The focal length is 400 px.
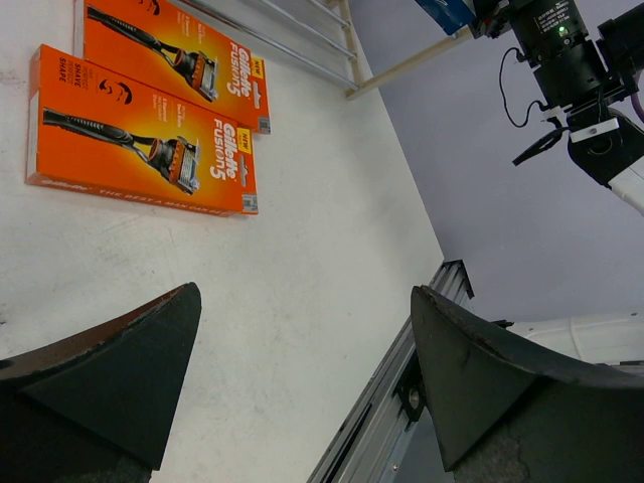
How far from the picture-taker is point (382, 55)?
790 millimetres

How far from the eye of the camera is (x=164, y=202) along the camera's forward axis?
336mm

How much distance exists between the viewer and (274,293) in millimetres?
433

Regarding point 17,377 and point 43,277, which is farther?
point 43,277

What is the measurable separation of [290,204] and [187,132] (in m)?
0.162

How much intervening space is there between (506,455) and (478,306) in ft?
3.000

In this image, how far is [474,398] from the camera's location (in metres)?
0.089

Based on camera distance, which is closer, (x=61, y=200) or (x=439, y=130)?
(x=61, y=200)

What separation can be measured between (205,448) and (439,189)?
0.691 metres

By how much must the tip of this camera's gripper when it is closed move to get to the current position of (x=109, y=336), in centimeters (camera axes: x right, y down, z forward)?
(-4.5, 0.4, -5.7)

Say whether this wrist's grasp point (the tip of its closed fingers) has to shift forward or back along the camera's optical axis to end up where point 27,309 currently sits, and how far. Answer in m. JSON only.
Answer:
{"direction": "forward", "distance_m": 0.108}

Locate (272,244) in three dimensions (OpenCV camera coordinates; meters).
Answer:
(-0.054, -0.002, 0.447)

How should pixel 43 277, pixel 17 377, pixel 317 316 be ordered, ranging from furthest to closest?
pixel 317 316 > pixel 43 277 > pixel 17 377

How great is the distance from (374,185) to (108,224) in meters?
0.448

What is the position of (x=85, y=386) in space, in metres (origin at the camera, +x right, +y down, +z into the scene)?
(-0.046, 0.028, 0.077)

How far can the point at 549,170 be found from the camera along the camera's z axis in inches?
28.75

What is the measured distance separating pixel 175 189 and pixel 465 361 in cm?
29.9

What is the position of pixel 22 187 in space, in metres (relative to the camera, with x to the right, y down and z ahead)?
(-0.205, -0.040, 0.269)

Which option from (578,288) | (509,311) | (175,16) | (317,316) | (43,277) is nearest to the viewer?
(43,277)

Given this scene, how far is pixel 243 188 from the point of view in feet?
1.321

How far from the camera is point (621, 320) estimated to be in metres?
0.491

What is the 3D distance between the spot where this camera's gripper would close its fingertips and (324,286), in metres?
0.356

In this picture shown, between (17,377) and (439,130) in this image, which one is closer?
(17,377)

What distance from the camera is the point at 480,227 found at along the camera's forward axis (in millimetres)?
840

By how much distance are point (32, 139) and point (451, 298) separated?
0.741 meters

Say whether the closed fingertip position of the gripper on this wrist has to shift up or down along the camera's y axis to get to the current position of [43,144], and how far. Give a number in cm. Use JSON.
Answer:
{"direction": "up", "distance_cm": 8.6}

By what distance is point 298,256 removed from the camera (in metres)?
0.477
